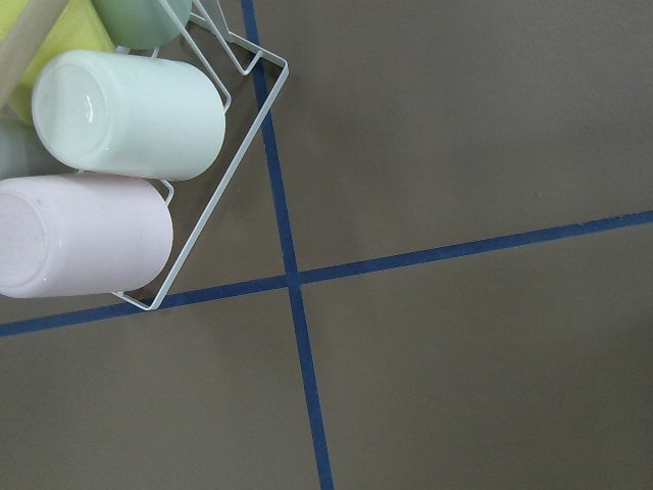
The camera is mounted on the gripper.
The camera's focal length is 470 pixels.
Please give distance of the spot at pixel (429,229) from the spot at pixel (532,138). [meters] 0.114 m
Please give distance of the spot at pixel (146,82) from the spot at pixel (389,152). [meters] 0.203 m
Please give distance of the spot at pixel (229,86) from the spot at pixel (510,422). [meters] 0.348 m
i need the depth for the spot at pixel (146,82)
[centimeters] 24.3 cm
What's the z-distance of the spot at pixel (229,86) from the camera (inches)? 15.5 in
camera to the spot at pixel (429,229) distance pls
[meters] 0.379 m
